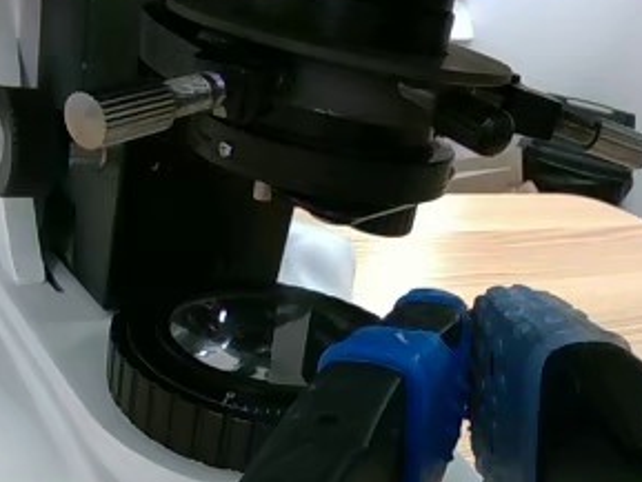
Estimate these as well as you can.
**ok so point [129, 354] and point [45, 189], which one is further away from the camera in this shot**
Point [45, 189].

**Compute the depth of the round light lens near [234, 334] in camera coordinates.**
0.174 m.

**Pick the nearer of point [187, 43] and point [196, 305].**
Point [187, 43].

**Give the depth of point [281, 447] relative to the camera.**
0.088 m.

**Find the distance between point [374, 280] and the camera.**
0.463 m.

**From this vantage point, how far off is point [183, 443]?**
0.154 m.

